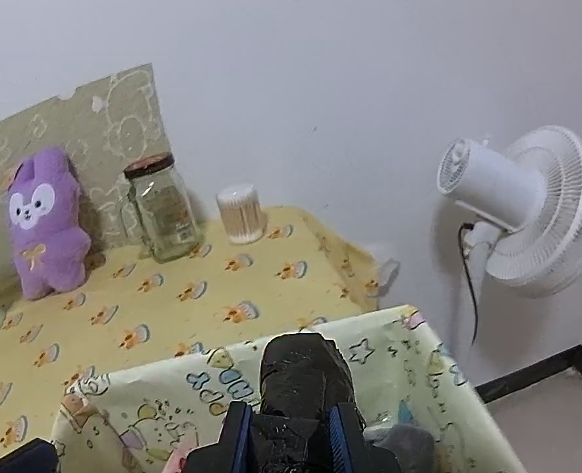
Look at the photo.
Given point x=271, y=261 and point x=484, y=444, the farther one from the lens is point x=271, y=261.
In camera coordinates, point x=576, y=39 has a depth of 64.1 cm.
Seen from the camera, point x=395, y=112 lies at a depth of 65.8 cm.
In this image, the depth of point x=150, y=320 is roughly 42.1 cm.
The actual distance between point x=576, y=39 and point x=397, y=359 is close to 86.9 cm.
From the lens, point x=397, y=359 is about 20.9 cm away.
